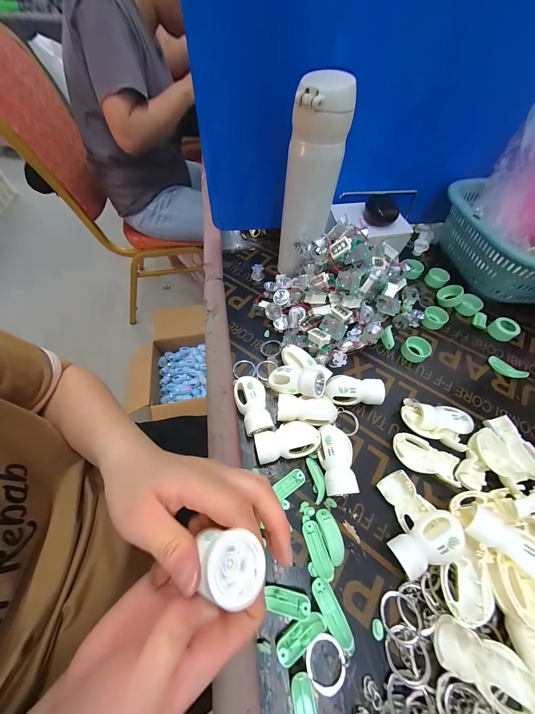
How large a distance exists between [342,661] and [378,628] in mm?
36

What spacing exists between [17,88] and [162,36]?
0.705m

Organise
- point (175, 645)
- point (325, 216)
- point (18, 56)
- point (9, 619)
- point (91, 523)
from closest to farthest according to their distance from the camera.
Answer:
point (175, 645) → point (9, 619) → point (91, 523) → point (325, 216) → point (18, 56)

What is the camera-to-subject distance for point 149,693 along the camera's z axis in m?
0.119

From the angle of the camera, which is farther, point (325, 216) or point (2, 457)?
point (325, 216)

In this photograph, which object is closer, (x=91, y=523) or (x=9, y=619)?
(x=9, y=619)

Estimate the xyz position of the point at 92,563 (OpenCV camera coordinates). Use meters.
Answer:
(-0.174, 0.206, 0.237)

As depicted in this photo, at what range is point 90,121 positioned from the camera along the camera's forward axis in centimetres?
68.7

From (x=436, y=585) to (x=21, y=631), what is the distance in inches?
13.73

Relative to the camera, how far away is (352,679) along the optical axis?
0.573 feet

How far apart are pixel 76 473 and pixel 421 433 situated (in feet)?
1.259

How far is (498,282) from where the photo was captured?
1.137 ft

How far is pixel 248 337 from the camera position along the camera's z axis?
335 mm

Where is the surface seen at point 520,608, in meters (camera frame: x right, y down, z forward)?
(0.188, 0.186, 0.173)

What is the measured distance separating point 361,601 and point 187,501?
17.8 cm

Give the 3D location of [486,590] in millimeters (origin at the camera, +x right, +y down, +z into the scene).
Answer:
(176, 187, 188)

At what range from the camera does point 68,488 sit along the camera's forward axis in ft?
0.830

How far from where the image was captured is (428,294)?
0.391 metres

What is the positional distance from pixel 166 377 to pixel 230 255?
2.280 feet

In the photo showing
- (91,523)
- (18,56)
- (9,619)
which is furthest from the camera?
(18,56)

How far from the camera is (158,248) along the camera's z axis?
93.1 cm

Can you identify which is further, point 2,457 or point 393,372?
point 393,372

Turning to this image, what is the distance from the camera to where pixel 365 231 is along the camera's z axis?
1.123ft
